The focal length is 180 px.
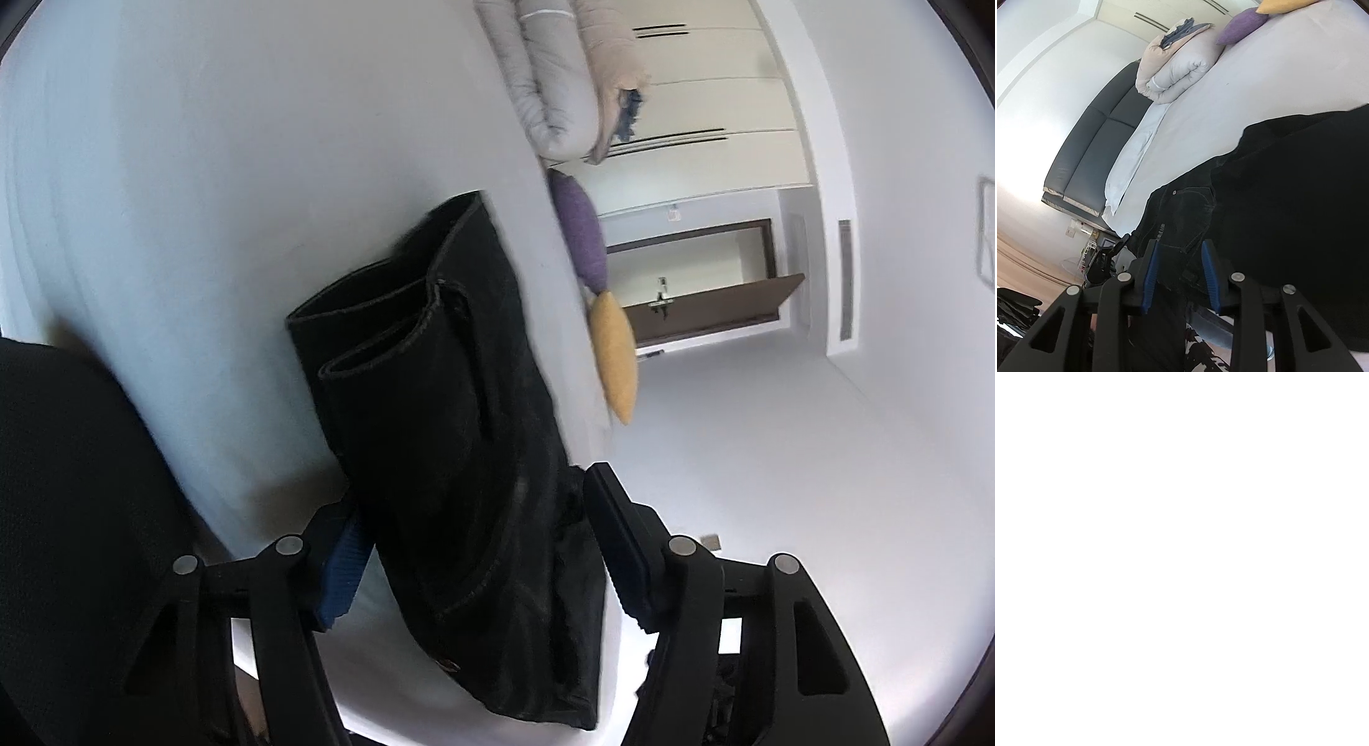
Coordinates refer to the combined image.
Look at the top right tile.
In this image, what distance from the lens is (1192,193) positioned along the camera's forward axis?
32.0cm

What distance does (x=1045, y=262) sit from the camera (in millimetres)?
1146

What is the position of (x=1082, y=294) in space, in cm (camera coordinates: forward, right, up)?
(6.4, -5.0, -5.3)

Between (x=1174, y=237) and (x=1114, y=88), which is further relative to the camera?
(x=1114, y=88)

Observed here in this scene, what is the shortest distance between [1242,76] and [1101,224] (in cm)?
139.8

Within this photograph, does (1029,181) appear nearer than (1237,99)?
No

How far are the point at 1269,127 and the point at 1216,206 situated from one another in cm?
13.4

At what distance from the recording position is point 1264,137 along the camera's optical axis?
0.684ft

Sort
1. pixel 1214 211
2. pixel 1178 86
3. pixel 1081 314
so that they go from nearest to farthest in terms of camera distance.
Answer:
1. pixel 1081 314
2. pixel 1214 211
3. pixel 1178 86

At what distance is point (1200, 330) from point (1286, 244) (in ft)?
1.179

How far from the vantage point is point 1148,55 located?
87.0cm

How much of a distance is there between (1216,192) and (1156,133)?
99.2cm

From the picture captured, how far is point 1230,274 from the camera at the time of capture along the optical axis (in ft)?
0.270

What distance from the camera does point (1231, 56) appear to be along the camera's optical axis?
0.687 metres

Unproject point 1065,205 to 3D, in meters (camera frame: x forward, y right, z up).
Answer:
(1.250, -0.994, -0.143)

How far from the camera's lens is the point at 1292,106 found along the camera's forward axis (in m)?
0.233

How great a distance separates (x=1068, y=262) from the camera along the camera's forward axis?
1.283 m
